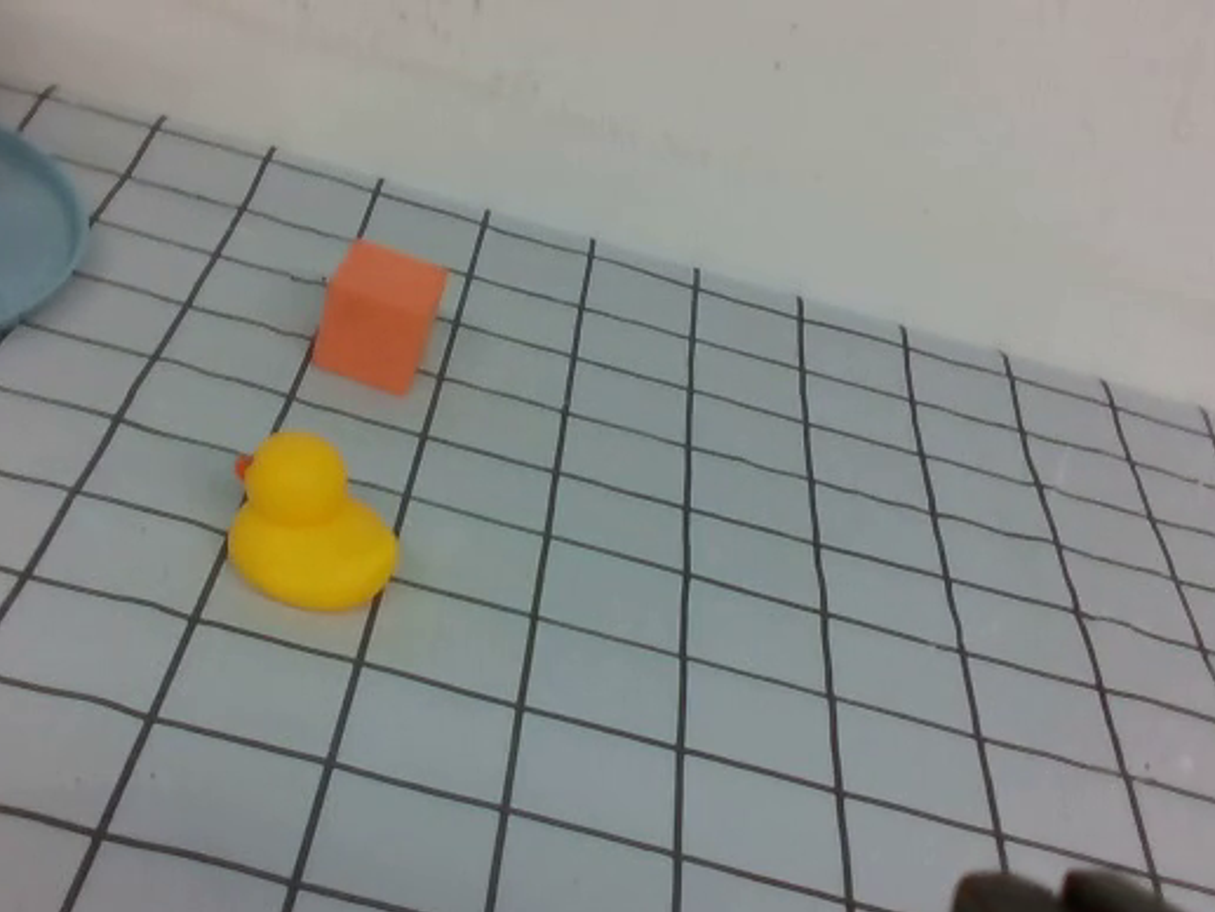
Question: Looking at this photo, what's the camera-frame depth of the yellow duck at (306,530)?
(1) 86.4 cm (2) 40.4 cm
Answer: 2

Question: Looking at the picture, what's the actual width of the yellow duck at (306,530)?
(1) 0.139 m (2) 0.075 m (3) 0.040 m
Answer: 3

